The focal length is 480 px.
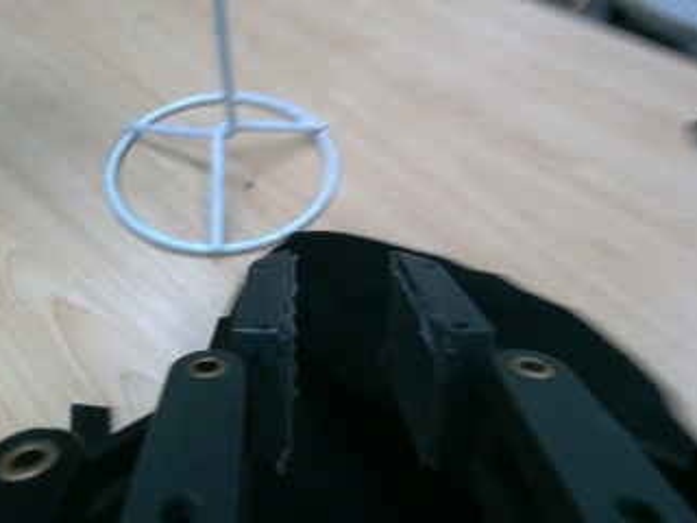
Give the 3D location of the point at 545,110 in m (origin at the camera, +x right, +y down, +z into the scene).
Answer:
(0.138, -0.107, 0.348)

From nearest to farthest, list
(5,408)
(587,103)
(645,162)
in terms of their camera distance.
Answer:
(5,408) → (645,162) → (587,103)

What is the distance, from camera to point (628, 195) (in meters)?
0.30

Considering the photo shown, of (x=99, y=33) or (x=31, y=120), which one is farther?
(x=99, y=33)

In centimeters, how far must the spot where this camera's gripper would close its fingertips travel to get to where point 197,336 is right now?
12.4

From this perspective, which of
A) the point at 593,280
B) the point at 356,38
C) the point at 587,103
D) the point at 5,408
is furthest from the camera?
the point at 356,38

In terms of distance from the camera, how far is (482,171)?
302 millimetres

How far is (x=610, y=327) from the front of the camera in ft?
0.79

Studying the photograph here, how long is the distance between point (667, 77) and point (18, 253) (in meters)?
0.47

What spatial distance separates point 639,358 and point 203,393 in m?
0.23

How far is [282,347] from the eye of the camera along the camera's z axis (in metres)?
0.07

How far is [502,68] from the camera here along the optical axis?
376 mm

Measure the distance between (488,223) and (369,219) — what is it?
6.8 cm

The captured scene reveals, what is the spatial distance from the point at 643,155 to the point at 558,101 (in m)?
0.07

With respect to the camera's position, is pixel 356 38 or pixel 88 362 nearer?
pixel 88 362

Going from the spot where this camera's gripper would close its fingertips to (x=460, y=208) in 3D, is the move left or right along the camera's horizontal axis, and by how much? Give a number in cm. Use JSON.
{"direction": "right", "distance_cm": 6.6}

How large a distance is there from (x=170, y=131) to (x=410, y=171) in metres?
0.15

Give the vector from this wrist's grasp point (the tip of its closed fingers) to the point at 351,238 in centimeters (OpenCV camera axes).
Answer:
(0.4, -1.8, 13.8)

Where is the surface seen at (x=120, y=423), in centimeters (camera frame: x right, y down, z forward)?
(-9.3, 6.7, 18.5)

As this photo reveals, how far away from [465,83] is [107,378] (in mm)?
309

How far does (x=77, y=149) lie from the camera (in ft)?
0.91

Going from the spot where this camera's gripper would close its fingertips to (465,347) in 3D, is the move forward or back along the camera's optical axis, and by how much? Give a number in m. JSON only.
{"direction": "back", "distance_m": 0.036}

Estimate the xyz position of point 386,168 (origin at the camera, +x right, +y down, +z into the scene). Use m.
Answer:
(0.023, -0.057, 0.295)

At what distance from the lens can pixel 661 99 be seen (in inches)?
14.57

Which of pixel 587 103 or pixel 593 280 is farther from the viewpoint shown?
pixel 587 103

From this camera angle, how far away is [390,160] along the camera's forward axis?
299mm

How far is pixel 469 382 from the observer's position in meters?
0.08
